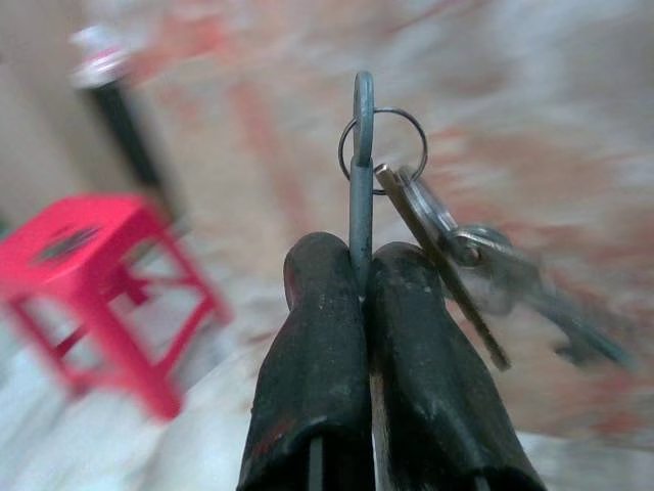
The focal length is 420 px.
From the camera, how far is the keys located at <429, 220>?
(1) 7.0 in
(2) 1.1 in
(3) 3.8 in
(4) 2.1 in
3
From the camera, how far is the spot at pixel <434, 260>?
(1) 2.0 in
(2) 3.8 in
2
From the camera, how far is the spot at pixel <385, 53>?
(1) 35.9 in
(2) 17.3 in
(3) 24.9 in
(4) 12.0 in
4
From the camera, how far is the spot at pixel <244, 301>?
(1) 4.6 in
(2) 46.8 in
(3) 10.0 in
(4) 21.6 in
4
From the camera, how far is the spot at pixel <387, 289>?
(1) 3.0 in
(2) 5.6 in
1
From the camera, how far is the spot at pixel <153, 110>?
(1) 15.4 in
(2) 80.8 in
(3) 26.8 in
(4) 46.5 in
1
